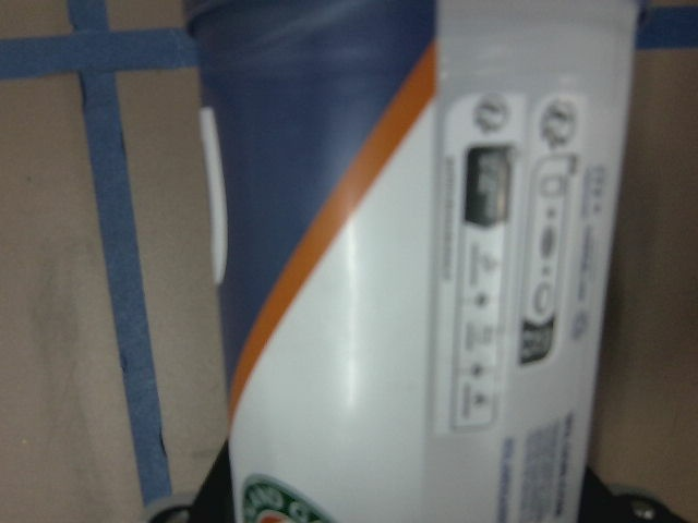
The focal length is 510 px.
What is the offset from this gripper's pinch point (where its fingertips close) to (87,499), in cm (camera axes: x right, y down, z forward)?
(-9.7, 1.9, 0.3)

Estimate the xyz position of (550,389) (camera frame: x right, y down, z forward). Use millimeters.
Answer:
(30, 19, 75)

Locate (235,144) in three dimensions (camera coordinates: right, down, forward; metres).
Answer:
(-0.017, -0.017, 0.073)

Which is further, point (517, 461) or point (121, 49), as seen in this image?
point (121, 49)

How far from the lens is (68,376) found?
0.153 m

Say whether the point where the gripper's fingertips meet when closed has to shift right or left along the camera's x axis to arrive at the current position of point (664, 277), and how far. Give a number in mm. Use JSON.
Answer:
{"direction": "right", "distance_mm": 77}

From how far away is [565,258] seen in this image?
0.070 m

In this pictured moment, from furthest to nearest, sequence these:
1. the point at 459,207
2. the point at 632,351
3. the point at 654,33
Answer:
the point at 632,351
the point at 654,33
the point at 459,207

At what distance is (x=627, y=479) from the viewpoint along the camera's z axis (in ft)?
0.524

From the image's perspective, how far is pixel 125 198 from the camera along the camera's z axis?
0.140m

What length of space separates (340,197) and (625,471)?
14.8 cm

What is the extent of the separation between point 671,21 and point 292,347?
0.418 ft

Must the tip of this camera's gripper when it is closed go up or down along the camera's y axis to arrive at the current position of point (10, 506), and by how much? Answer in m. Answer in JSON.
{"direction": "down", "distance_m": 0.022}

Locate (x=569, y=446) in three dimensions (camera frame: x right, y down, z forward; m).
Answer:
(0.037, 0.031, 0.085)

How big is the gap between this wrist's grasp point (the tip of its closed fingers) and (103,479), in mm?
92

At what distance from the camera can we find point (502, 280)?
67 mm

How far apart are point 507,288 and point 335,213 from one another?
25 mm

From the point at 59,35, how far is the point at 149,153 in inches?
1.43

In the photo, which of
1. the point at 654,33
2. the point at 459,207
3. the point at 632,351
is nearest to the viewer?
the point at 459,207

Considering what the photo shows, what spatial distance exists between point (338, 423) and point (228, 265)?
3.0 cm

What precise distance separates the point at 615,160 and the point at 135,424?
0.149 m

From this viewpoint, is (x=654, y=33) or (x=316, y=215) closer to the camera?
(x=316, y=215)

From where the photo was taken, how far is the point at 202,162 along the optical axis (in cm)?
13.7

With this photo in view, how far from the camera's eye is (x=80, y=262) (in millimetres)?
144

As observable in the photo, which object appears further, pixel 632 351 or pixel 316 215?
pixel 632 351

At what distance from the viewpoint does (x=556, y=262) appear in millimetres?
69

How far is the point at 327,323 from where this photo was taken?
0.071 meters
